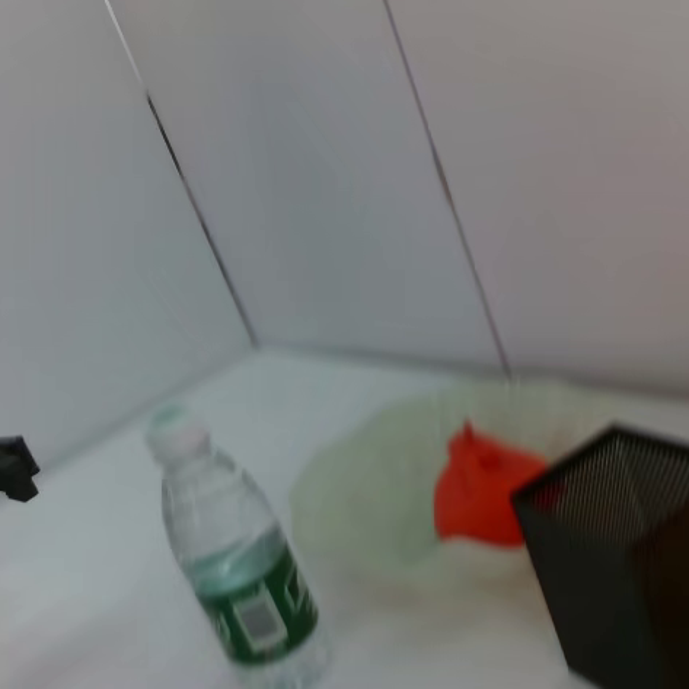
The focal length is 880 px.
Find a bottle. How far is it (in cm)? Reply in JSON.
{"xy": [233, 574], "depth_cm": 47.7}
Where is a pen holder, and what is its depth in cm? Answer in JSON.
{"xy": [646, 560], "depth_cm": 35.8}
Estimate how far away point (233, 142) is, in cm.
92.9
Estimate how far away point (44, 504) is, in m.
0.907
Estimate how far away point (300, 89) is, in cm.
81.0
